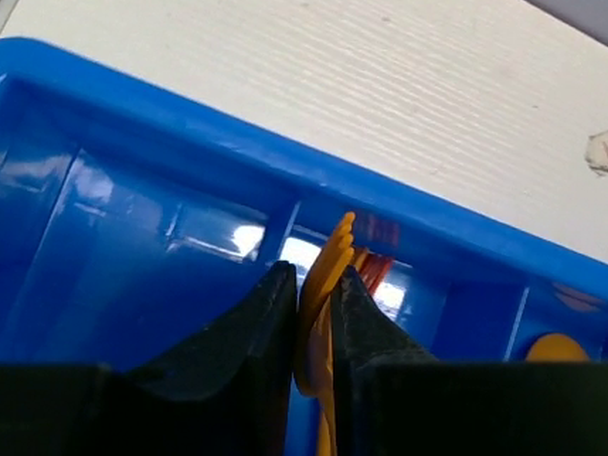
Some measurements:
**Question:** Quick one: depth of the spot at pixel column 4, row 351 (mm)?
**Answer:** 208mm

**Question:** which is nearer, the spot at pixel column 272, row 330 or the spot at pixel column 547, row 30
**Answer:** The spot at pixel column 272, row 330

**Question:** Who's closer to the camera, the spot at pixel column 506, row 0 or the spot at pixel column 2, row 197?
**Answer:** The spot at pixel column 2, row 197

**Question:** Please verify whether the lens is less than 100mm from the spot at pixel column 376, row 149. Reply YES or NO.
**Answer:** NO

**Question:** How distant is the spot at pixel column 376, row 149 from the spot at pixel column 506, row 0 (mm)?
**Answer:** 102mm

